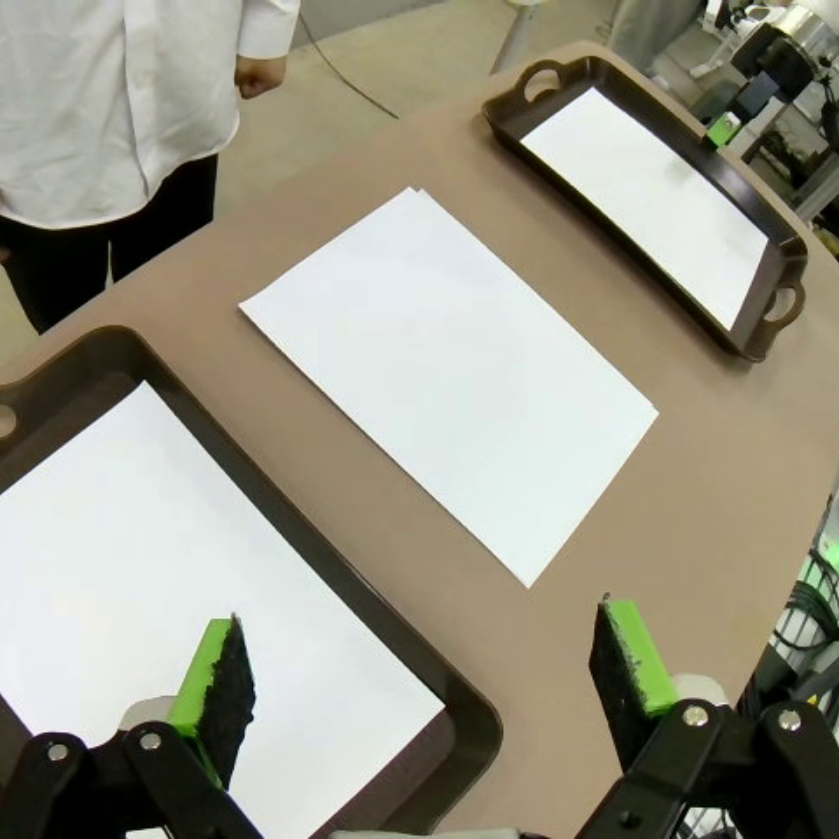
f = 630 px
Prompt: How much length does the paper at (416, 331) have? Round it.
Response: 0.30m

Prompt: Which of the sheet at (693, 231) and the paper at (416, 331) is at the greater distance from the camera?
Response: the sheet

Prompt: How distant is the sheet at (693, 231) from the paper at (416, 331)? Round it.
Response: 0.38m

